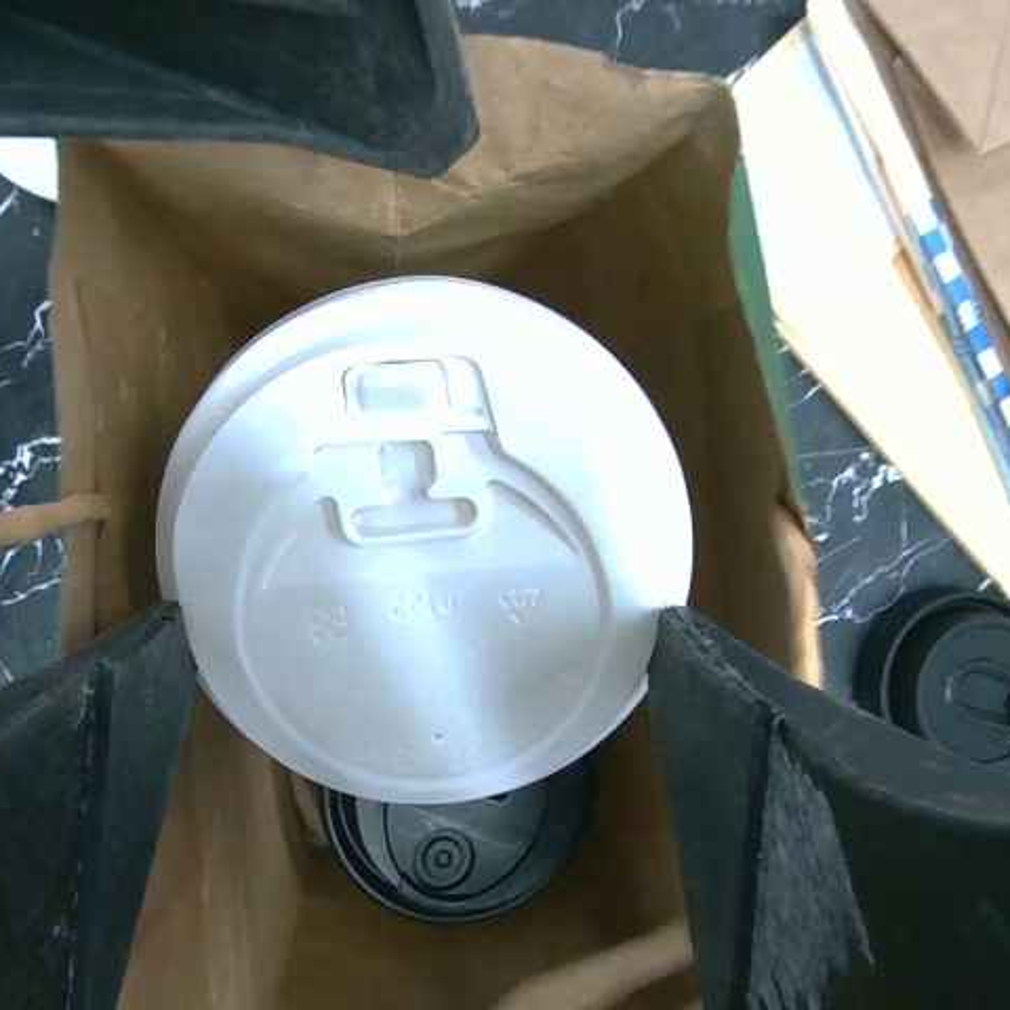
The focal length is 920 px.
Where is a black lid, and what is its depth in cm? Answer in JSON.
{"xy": [449, 861], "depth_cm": 25.7}
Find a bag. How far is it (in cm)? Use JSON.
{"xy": [283, 221], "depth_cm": 17.7}
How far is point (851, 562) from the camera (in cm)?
42.8
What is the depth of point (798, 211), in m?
0.42
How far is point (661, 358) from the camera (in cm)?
18.4
